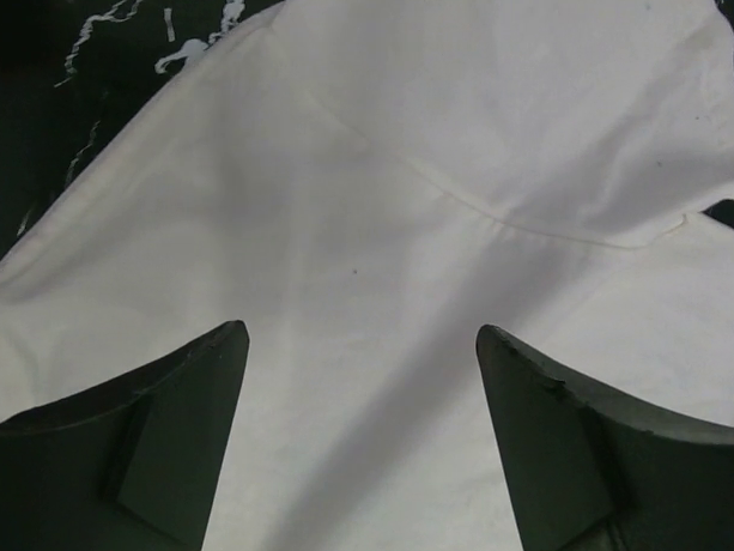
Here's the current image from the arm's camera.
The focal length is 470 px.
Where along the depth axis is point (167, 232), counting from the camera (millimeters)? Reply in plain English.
Point (167, 232) sits 183 millimeters from the camera.
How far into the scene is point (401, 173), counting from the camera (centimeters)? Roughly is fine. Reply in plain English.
Point (401, 173) lies at roughly 20 centimeters from the camera.
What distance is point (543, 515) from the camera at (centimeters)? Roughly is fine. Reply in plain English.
In camera coordinates, point (543, 515) has a depth of 10 centimeters.
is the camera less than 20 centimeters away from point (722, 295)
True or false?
false
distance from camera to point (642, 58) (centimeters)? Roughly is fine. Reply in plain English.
Point (642, 58) lies at roughly 22 centimeters from the camera.
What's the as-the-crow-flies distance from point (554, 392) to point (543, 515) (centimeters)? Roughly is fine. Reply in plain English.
A string stretched from point (554, 392) to point (543, 515) would measure 3 centimeters.
